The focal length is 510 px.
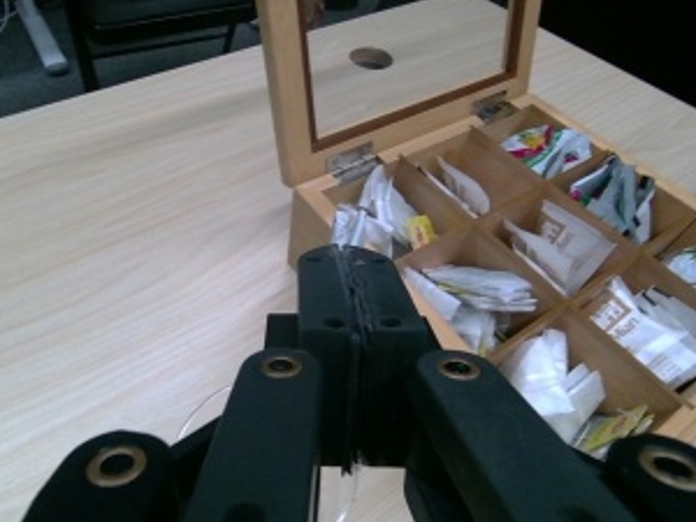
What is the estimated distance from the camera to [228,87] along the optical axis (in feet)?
1.650

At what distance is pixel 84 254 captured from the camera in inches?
13.63

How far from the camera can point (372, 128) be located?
1.104ft

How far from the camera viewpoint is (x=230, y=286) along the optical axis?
1.138 ft

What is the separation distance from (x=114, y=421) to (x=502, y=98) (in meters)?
0.355

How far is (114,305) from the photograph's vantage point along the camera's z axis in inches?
12.76

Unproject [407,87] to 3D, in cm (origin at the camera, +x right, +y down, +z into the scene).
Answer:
(4.2, -12.7, 37.4)

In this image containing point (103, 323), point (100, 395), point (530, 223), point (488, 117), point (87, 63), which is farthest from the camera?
point (87, 63)

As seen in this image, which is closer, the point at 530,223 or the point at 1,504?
the point at 1,504

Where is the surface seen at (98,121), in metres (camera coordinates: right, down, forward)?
(-0.229, -0.128, 0.443)

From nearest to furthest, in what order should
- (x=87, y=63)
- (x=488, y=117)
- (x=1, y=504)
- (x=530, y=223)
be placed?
(x=1, y=504)
(x=530, y=223)
(x=488, y=117)
(x=87, y=63)

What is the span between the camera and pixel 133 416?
10.99 inches

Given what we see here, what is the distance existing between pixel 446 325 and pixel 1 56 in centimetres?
191.4

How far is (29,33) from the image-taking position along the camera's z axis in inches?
65.77

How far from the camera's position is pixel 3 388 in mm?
277

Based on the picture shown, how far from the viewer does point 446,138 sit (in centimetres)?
36.4

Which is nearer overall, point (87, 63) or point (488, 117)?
point (488, 117)

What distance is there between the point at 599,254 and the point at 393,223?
12.9cm

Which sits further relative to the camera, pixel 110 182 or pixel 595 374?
pixel 110 182

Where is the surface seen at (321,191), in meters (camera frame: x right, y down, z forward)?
(-0.017, -0.043, 0.312)

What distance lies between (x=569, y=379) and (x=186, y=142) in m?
0.351

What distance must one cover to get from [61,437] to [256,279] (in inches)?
6.11

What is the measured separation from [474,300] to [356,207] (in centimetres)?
9.1
